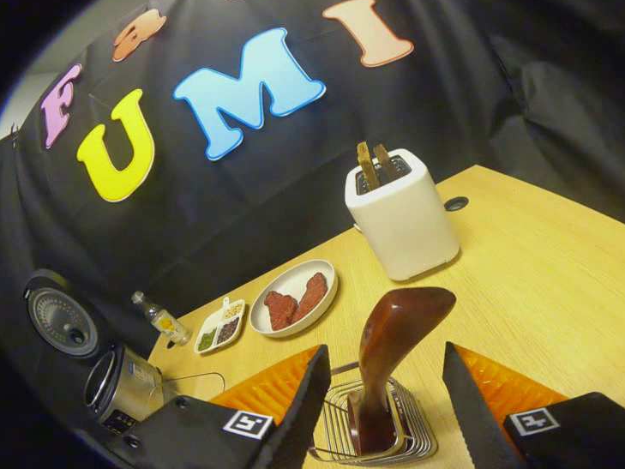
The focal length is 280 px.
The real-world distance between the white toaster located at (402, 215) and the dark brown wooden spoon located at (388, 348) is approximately 242 millimeters.
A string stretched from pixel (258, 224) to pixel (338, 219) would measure 213 millimeters.
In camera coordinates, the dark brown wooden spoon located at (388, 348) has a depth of 102 millimeters.
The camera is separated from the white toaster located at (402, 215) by 316 millimeters.
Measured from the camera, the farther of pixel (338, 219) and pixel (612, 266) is pixel (338, 219).
